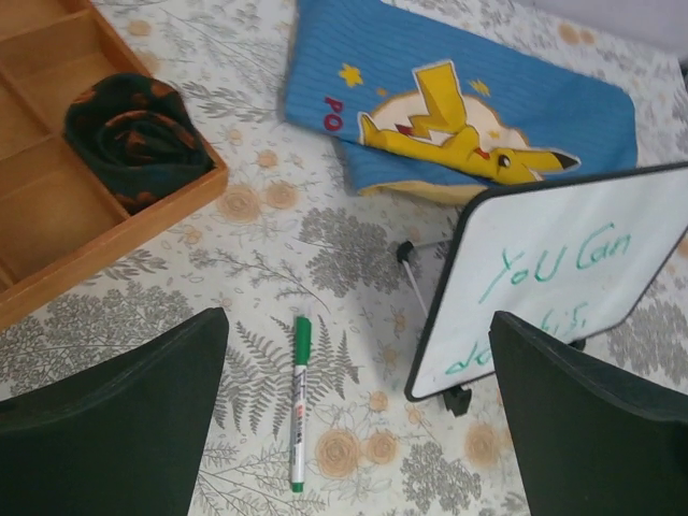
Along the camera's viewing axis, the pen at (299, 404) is 15.2 inches out.
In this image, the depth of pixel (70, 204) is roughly 14.8 inches.
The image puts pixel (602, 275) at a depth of 16.0 inches.
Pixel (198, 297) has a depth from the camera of 15.5 inches.
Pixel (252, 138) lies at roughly 17.8 inches from the camera.
